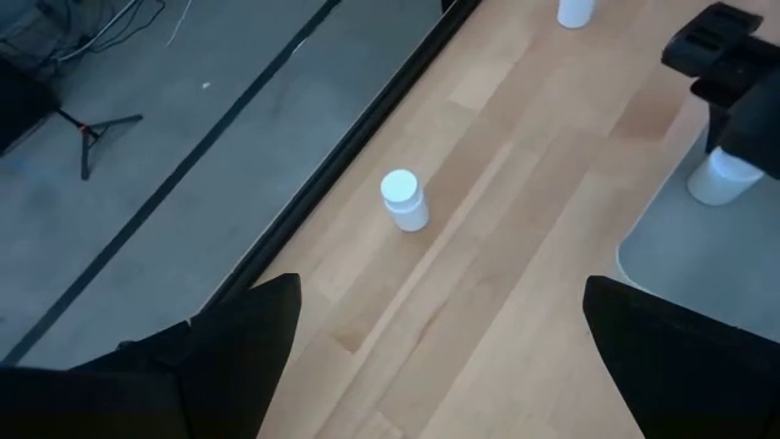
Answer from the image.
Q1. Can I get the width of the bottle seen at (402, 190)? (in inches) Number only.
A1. 1.5

